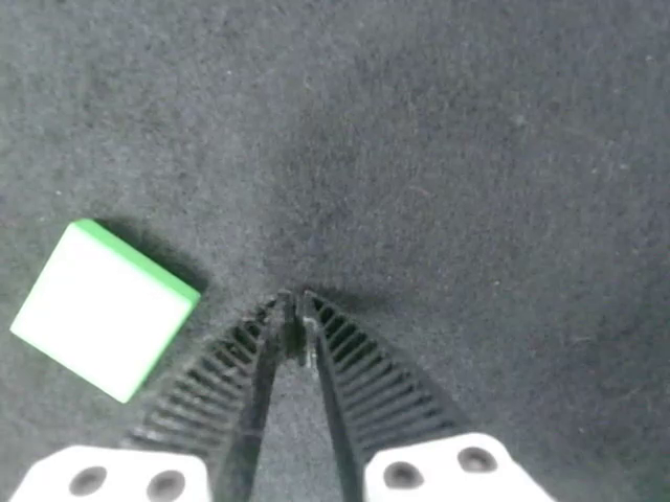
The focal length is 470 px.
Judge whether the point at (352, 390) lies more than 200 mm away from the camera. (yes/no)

no

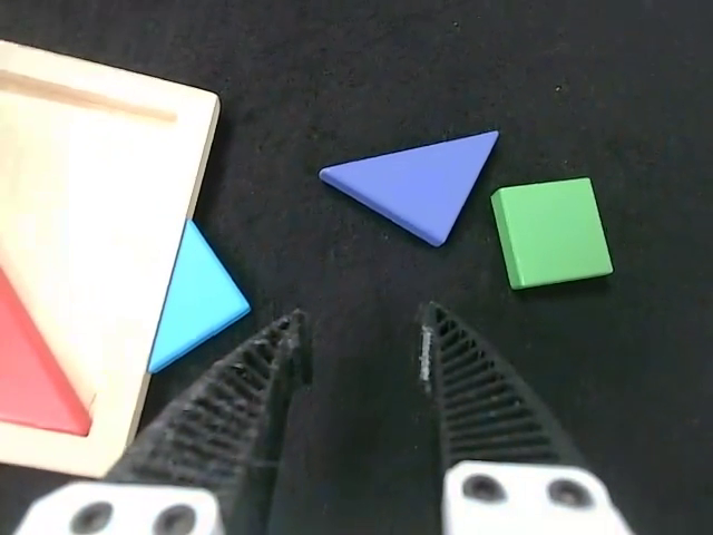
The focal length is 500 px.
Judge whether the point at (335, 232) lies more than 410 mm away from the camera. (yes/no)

no

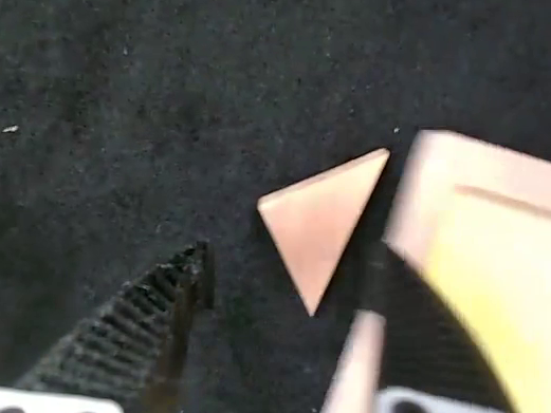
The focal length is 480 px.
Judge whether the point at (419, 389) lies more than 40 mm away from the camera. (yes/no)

yes

